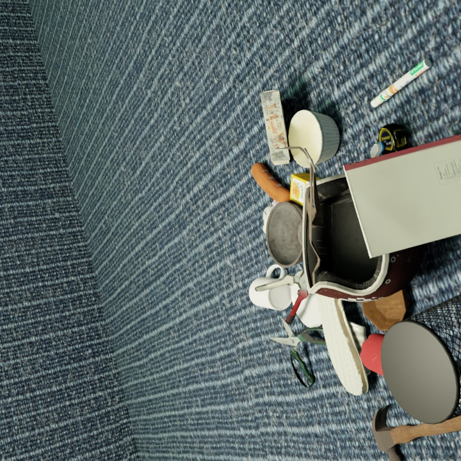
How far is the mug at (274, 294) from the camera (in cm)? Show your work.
Edge pixels: (275, 264), (275, 310)
Physical span across the line of sight ≈ 11.3 cm
Span in pixels = 310 − 264 = 46 px
Focal length ≈ 590 px
Depth = focal length × physical span ÷ span in pixels = 590 × 11.3 ÷ 46 = 144.9 cm
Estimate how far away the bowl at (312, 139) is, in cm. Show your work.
Edge pixels: (306, 110), (306, 167)
Physical span across the line of sight ≈ 11.8 cm
Span in pixels = 167 − 110 = 57 px
Depth = focal length × physical span ÷ span in pixels = 590 × 11.8 ÷ 57 = 122.1 cm
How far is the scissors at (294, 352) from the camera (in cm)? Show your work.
Edge pixels: (319, 326), (305, 386)
Physical span across the line of sight ≈ 14.5 cm
Span in pixels = √((319 − 305)² + (386 − 326)²) = 62 px
Depth = focal length × physical span ÷ span in pixels = 590 × 14.5 ÷ 62 = 138.0 cm
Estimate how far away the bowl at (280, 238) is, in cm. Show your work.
Edge pixels: (285, 201), (284, 267)
Physical span across the line of sight ≈ 14.6 cm
Span in pixels = √((285 − 284)² + (267 − 201)²) = 66 px
Depth = focal length × physical span ÷ span in pixels = 590 × 14.6 ÷ 66 = 130.5 cm
